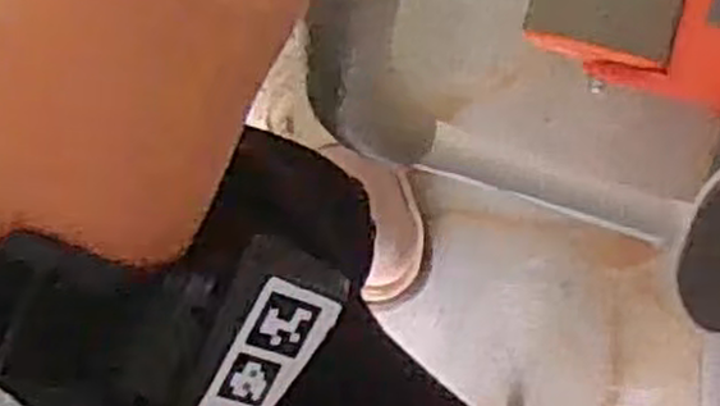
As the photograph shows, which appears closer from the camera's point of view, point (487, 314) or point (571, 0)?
point (571, 0)

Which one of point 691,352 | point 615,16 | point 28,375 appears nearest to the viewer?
point 28,375

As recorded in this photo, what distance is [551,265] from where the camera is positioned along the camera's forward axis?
71.6cm

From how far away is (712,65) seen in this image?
1.703ft

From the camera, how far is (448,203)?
72.1 cm

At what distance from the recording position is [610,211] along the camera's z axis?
528 mm

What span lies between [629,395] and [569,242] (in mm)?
122

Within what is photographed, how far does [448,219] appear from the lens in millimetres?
723

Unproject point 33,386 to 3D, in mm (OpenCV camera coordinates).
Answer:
(-68, 39, 227)

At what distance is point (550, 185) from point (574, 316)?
22.4 cm

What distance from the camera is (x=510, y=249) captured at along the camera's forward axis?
0.721 metres

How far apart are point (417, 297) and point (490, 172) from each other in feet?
0.813

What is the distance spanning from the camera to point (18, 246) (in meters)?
0.229

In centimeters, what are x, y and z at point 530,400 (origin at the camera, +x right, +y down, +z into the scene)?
(12.9, 14.8, 72.0)

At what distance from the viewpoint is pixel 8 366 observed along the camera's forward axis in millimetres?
224

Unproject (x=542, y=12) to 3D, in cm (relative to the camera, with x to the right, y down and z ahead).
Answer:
(11.6, -12.1, 59.4)

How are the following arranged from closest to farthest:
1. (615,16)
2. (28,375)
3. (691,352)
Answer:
(28,375)
(615,16)
(691,352)

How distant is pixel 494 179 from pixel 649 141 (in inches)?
9.45

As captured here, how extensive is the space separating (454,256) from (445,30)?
17.1 centimetres

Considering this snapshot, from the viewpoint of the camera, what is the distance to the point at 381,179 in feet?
2.175

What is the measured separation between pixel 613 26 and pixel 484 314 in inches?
9.86

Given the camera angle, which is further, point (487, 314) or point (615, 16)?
point (487, 314)
